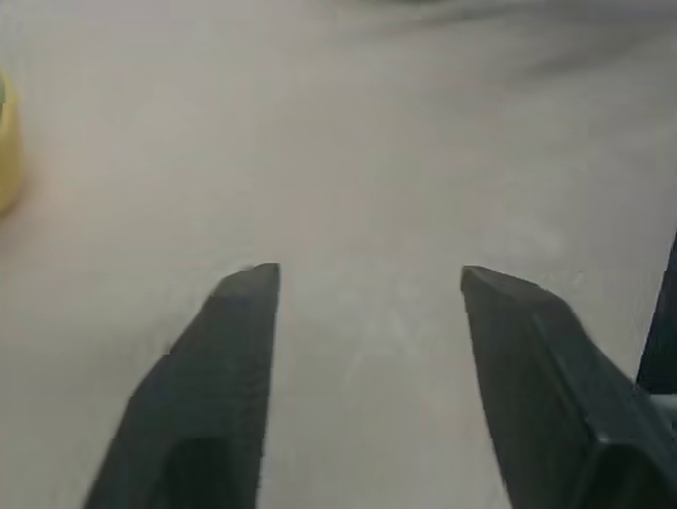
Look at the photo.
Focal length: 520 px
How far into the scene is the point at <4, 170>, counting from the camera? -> 17.0 centimetres
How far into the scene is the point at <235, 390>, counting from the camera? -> 6.6 centimetres
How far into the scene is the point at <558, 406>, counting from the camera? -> 6.2 centimetres
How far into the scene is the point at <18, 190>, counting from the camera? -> 18.4 centimetres
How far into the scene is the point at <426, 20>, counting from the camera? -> 27.4 centimetres
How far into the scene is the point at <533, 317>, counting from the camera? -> 7.1 centimetres
